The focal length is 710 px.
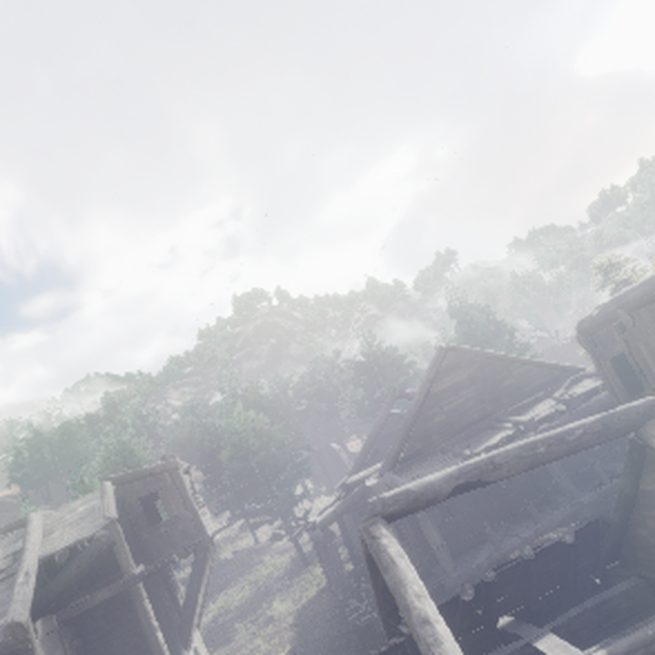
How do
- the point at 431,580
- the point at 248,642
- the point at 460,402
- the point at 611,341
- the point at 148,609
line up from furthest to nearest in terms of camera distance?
the point at 248,642, the point at 460,402, the point at 431,580, the point at 148,609, the point at 611,341

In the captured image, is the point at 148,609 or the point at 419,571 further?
the point at 419,571

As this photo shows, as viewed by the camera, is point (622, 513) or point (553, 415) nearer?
point (622, 513)

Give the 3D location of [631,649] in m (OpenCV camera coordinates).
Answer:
(4.37, 4.52, 11.56)

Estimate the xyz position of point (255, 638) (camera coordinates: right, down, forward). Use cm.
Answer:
(-344, 1369, 3509)

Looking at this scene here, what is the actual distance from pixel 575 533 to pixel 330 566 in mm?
18108

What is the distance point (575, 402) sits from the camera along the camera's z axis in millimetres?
24972

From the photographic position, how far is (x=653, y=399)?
12.4 m

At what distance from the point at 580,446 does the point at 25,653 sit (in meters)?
15.2

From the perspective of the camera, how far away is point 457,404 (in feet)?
88.3

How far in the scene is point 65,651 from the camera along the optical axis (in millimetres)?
21815

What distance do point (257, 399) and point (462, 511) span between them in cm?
3111

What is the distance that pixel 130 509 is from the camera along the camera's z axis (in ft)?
82.3

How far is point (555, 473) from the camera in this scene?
24.0 m

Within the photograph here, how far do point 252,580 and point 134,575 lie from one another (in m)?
23.0

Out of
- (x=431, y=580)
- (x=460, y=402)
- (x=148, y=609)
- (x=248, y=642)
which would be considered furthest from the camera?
(x=248, y=642)

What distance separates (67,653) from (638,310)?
18068mm

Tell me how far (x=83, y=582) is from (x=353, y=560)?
15.9 m

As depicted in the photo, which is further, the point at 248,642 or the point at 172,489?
the point at 248,642

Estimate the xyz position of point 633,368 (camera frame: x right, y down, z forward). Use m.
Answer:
(6.71, 0.75, 16.50)

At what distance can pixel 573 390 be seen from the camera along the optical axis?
86.7 ft

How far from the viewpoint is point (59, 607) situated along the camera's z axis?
78.8 feet

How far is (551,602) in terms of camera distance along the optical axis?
1607 centimetres
